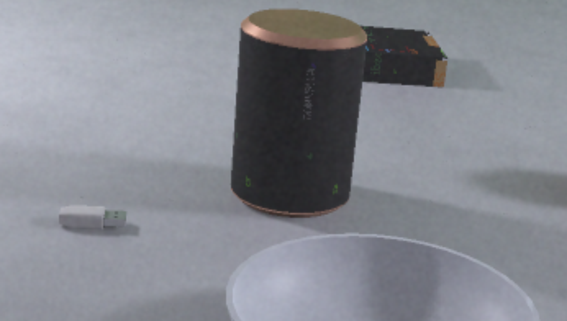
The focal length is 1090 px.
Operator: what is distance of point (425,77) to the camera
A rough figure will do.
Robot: about 925mm
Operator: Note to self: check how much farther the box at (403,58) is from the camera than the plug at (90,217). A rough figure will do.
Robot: about 305mm
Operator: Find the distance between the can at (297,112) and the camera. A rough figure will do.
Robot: about 624mm
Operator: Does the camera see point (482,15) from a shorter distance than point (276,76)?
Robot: nope
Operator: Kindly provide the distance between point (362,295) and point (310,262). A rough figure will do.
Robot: about 31mm
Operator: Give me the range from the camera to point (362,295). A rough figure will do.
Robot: about 544mm
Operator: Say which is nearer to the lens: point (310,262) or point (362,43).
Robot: point (310,262)
